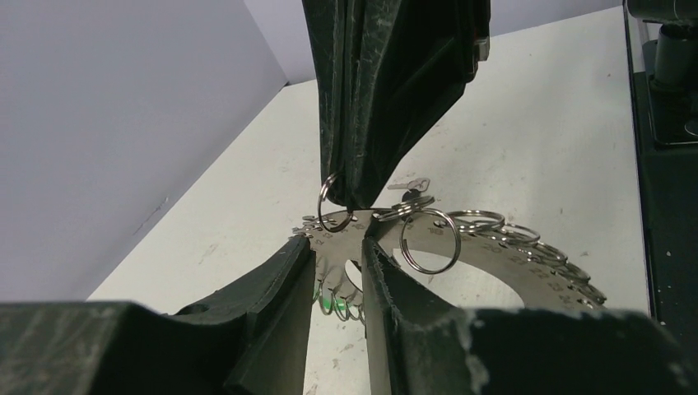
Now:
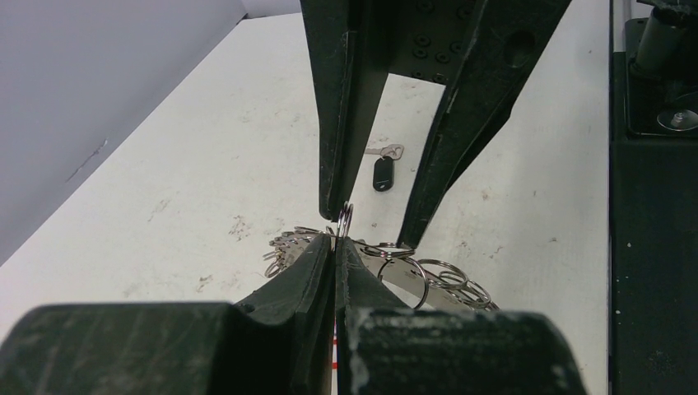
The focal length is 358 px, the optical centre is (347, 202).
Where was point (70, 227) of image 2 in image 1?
[133, 274]
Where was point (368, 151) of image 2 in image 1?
[396, 187]
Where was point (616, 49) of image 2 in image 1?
[636, 70]
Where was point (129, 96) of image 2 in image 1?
[187, 159]
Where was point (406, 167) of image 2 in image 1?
[431, 196]
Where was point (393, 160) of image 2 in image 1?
[420, 192]
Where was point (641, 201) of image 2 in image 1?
[677, 209]
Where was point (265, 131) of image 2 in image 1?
[302, 177]
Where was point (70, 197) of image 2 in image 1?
[135, 248]
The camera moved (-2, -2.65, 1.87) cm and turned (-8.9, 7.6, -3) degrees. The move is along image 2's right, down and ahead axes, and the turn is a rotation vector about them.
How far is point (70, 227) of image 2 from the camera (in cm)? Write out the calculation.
Match in image 1: (133, 274)
Lens distortion: small
With the camera's turn undone = (133, 274) rotated by (8.9, -7.6, 3) degrees = (65, 208)
Disparity in y = 208 - 227 = -19 px
Pixels from centre = 208 - 202 = 6 px
Depth = (focal length * move down - pixels from centre * move ahead) / disparity = (358 * (-2.65) - 6 * 1.87) / (-19) = (-948.7 - 11.22) / (-19) = -959.92 / (-19) = 50.5 cm
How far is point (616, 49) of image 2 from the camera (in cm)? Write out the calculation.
Match in image 1: (636, 70)
Lens distortion: small
With the camera's turn undone = (636, 70) rotated by (8.9, -7.6, 3) degrees = (588, 33)
Disparity in x = 588 - 616 = -28 px
Pixels from centre = 588 - 347 = 241 px
Depth = (focal length * move right - pixels from centre * move ahead) / disparity = (358 * (-2) - 241 * 1.87) / (-28) = (-716 - 450.67) / (-28) = -1166.67 / (-28) = 41.7 cm
